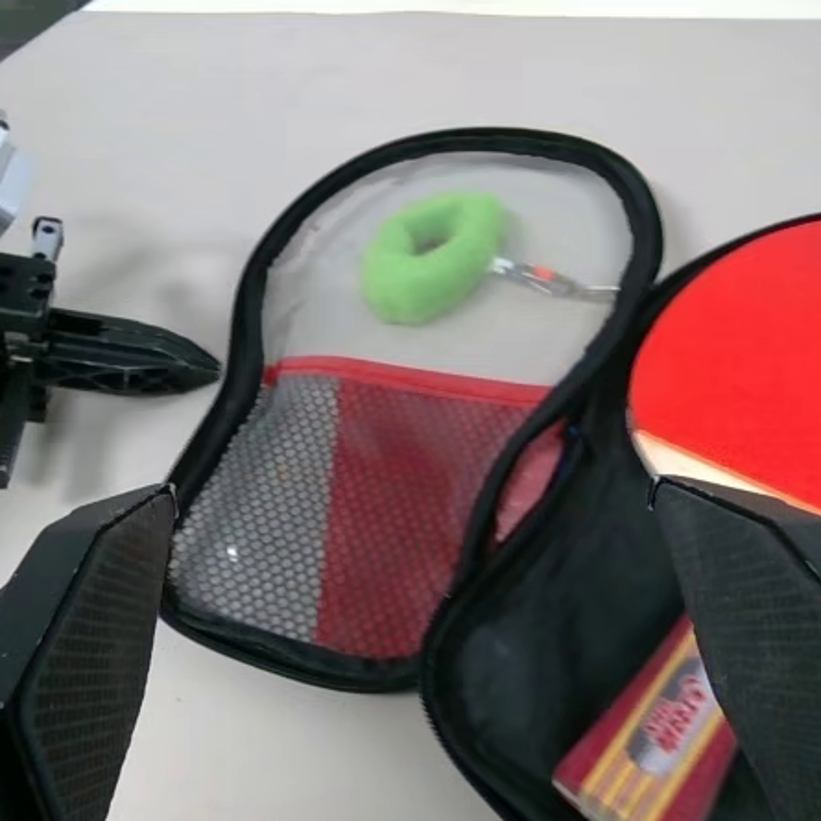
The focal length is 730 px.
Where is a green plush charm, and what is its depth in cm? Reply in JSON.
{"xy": [428, 257], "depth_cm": 32.2}
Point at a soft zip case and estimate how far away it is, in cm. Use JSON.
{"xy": [432, 309], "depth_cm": 31.7}
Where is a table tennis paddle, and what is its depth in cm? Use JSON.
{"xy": [785, 368], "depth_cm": 24.2}
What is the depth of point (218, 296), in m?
0.371
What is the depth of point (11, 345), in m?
0.304
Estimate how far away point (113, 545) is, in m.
0.081
